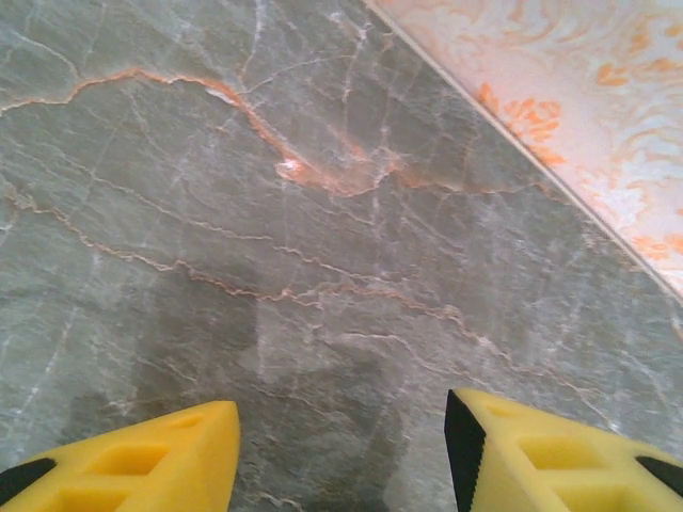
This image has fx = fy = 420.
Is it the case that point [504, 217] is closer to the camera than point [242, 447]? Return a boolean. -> False
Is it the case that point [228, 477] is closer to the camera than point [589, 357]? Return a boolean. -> True
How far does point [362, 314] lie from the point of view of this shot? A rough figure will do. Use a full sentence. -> Point [362, 314] is at a depth of 11 centimetres.
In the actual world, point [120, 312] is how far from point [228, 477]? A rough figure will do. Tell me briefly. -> Straight-line distance, point [120, 312] to point [228, 477]: 4 centimetres.
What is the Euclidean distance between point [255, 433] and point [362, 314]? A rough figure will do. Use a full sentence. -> The 3D distance between point [255, 433] and point [362, 314] comes to 4 centimetres.
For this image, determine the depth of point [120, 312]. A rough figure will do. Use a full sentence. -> Point [120, 312] lies at roughly 9 centimetres from the camera.
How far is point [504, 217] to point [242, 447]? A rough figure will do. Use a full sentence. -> A string stretched from point [504, 217] to point [242, 447] would measure 9 centimetres.
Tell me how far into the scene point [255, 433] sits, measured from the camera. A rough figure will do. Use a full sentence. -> The depth of point [255, 433] is 9 centimetres.
